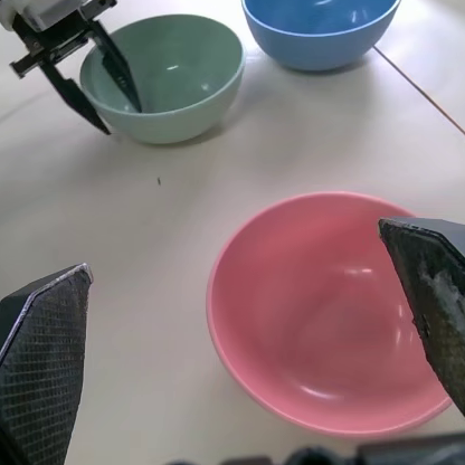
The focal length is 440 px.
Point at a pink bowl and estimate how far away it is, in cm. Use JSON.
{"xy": [309, 314], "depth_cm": 26.1}
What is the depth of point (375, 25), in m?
0.335
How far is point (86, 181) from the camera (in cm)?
36.8
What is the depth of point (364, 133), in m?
0.353
